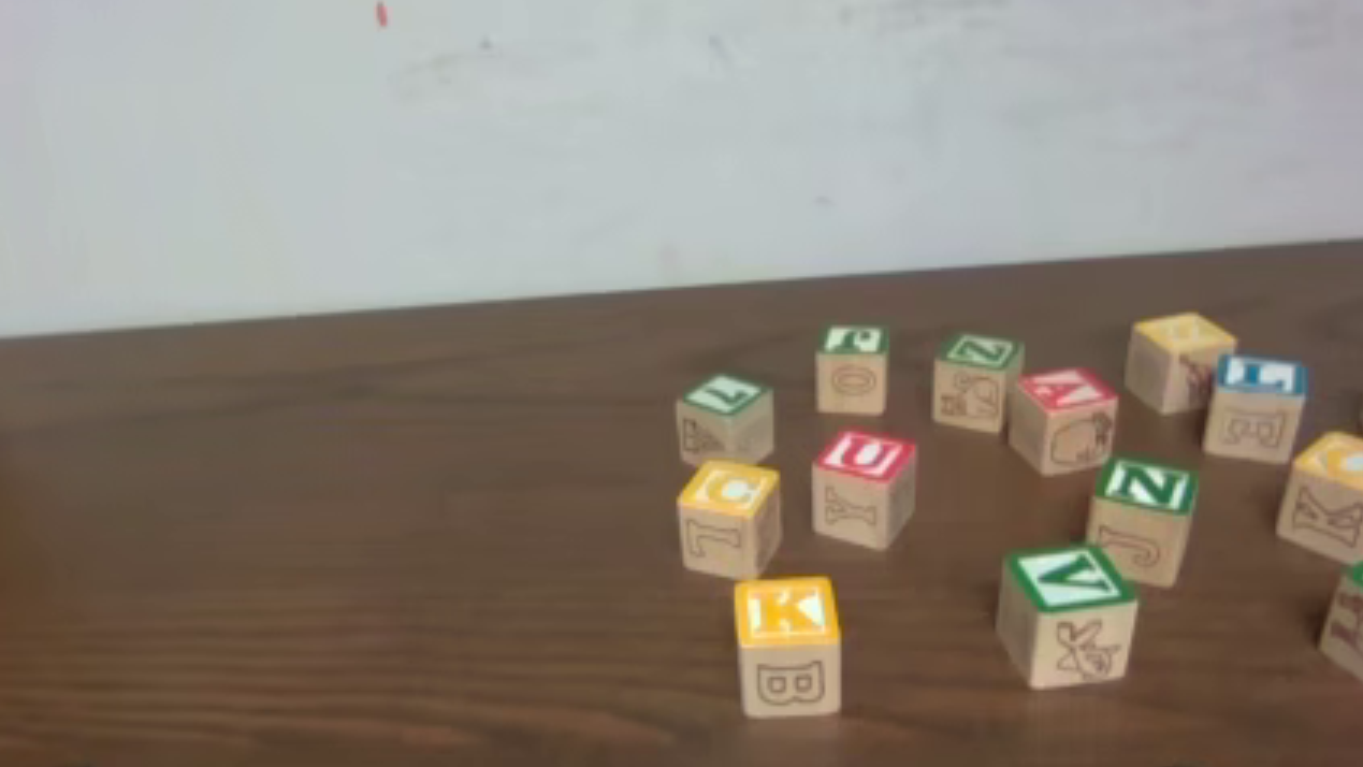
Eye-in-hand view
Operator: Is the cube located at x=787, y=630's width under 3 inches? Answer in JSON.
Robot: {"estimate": true}
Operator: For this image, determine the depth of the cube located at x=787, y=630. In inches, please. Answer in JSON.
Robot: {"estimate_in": 12}
